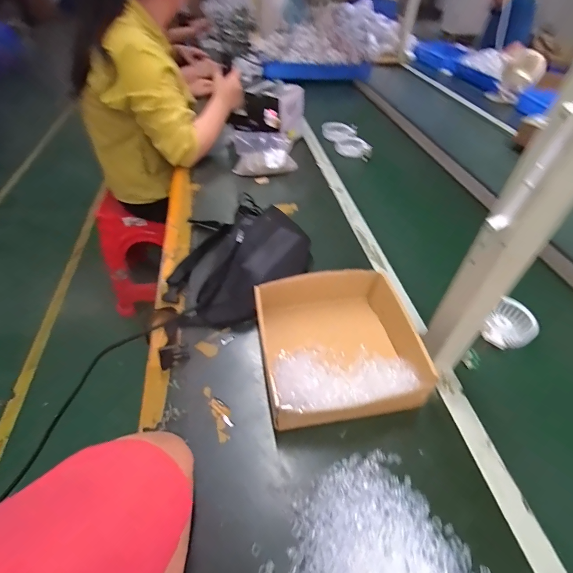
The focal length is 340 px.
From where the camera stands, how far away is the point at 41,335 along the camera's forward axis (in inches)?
51.79

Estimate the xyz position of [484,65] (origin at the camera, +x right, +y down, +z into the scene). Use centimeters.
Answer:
(97.0, -108.2, 165.7)

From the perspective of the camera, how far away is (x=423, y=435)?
1.423 ft

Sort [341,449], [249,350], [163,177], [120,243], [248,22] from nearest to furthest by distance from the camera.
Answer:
[341,449]
[249,350]
[163,177]
[120,243]
[248,22]

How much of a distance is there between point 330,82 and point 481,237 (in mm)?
1588

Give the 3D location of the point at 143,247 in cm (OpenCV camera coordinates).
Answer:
(-52.9, -14.5, 124.9)

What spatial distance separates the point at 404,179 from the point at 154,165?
0.723 meters

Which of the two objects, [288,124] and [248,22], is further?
[248,22]

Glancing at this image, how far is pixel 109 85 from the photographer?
814 mm

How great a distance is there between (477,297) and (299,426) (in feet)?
0.866

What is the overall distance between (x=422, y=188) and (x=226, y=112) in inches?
23.67

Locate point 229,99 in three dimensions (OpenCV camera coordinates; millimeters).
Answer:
(-163, -537, 974)

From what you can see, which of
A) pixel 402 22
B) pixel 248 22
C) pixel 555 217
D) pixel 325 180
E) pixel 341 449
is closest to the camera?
pixel 555 217

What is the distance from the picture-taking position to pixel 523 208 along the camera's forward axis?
319mm

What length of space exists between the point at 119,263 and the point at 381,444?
1.151 metres

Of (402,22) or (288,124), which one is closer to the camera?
(288,124)

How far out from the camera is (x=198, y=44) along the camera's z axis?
2089 mm

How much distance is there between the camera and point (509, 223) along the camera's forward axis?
337mm

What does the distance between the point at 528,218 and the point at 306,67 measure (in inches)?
58.76

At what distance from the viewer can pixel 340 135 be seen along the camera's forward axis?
107.9 centimetres

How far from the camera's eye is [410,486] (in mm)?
383

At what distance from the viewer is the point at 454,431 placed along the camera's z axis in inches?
17.07

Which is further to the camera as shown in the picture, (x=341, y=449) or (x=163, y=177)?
(x=163, y=177)
